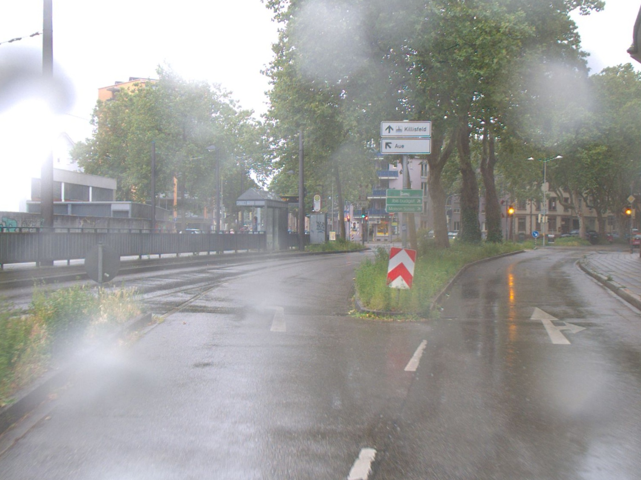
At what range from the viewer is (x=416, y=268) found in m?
13.6

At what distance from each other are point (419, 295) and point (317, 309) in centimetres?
200

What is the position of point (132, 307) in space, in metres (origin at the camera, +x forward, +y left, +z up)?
(11.02, 3.02, -1.03)

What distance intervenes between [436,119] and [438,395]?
11516mm

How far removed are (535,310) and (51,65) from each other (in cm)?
1374

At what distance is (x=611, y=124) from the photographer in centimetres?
7394

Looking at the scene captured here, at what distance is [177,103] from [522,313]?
174 ft

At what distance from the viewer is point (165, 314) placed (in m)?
12.6

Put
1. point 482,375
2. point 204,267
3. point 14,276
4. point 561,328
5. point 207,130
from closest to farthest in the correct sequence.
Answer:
point 561,328 < point 482,375 < point 14,276 < point 204,267 < point 207,130

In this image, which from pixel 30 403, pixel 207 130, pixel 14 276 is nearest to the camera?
pixel 30 403

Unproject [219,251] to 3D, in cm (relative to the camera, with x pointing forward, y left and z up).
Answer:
(2987, 437, -49)

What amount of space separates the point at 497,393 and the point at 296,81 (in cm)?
1300

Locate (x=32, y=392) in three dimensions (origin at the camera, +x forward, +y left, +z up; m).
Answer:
(5.74, 2.42, -1.22)

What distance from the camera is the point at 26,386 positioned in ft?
19.1

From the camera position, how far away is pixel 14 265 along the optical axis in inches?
658

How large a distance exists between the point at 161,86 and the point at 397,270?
56750 millimetres

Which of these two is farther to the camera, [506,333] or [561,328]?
[506,333]

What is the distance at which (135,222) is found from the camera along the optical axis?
4049 centimetres

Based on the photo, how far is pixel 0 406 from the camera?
5.17 m

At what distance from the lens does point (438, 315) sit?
1327 centimetres

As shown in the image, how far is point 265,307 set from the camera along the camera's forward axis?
1375 centimetres
